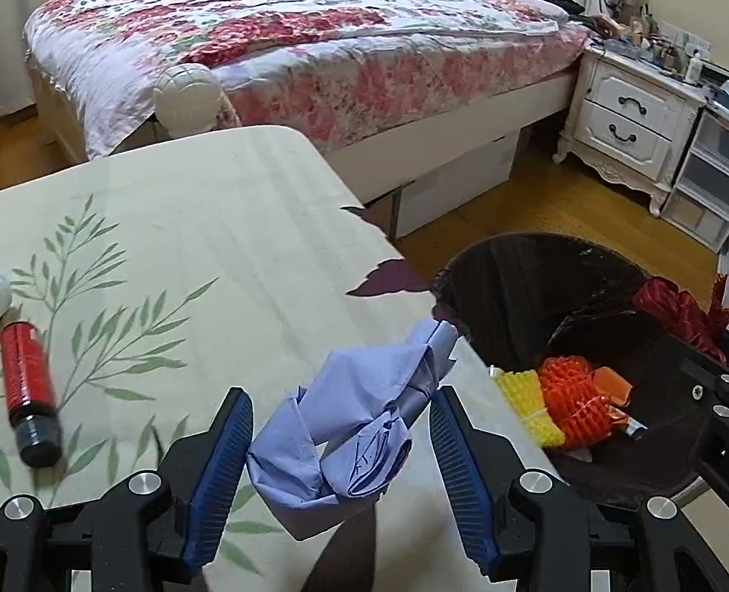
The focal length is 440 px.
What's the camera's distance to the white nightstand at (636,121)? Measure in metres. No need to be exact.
1.42 m.
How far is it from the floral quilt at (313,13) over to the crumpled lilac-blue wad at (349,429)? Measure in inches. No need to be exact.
35 in.
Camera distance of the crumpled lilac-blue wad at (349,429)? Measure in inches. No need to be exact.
4 in.
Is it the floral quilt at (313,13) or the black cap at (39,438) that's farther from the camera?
The floral quilt.
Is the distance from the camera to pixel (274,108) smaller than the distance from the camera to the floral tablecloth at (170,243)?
No.
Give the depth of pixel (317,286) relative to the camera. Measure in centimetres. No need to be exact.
23 cm.
